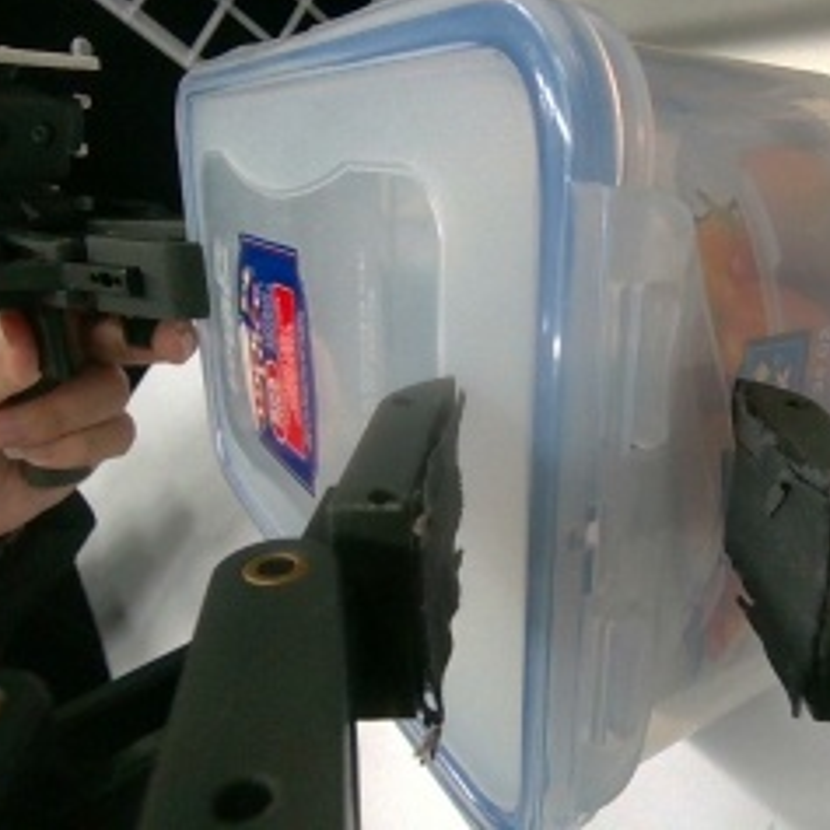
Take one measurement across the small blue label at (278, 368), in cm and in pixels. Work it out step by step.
True size ≈ 6.1 cm
Edges: (265, 244), (290, 470)
Size in the image = √((290 − 265)² + (470 − 244)²) = 227 px
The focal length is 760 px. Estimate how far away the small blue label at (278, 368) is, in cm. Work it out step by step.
Depth = focal length × true size / size in the image = 760 × 6.1 / 227 = 20.4 cm
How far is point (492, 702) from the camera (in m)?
0.106
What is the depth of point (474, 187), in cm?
9.2
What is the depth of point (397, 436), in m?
0.085
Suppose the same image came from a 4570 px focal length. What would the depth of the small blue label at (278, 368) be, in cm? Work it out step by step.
Depth = focal length × true size / size in the image = 4570 × 6.1 / 227 = 122.8 cm
